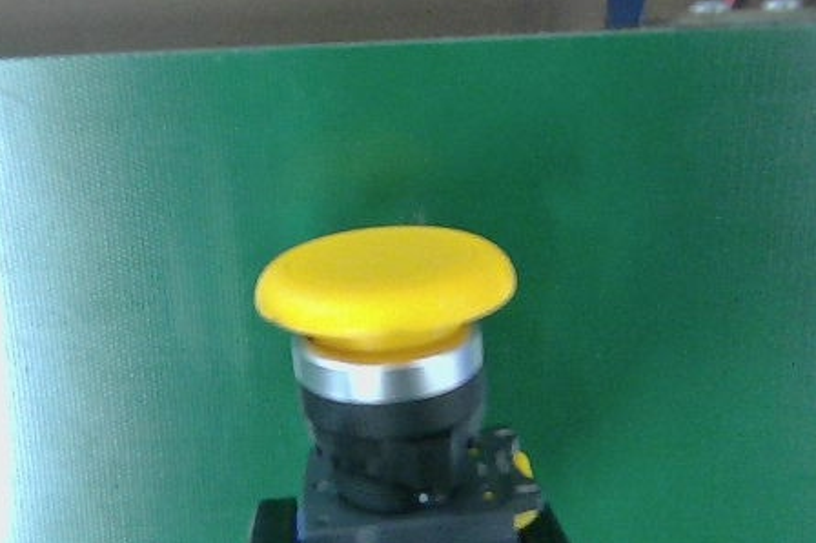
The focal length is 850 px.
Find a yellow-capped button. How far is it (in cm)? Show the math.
Pixel: (370, 292)
Opposite edges: (258, 304), (514, 283)
Size in the image = √((514 − 258)² + (304 − 283)²) = 257 px
Real size ≈ 4.2 cm
Depth = focal length × real size ÷ size in the image = 850 × 4.2 ÷ 257 = 13.9 cm
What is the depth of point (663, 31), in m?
0.165
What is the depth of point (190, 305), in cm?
17.5
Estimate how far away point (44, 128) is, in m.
0.167
